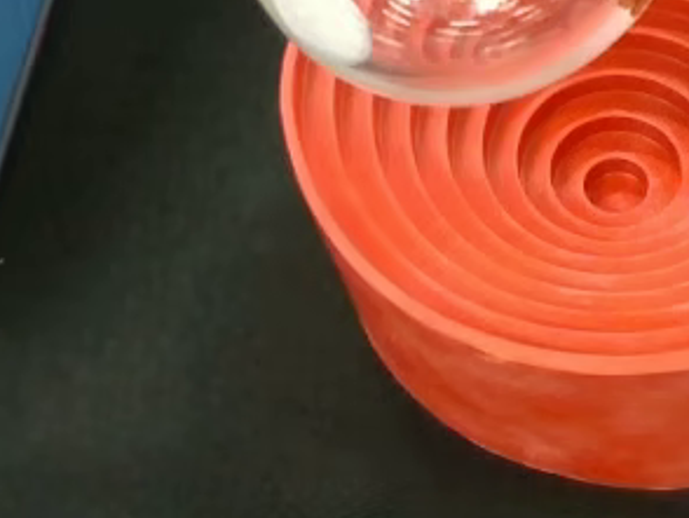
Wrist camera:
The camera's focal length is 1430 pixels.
The nearer to the camera, of the red stand near (633, 214) and pixel (15, 134), is the red stand near (633, 214).
The picture puts pixel (148, 230) at a depth of 255 mm.
The segment joining pixel (148, 230) and pixel (270, 444) has a length of 47 mm.
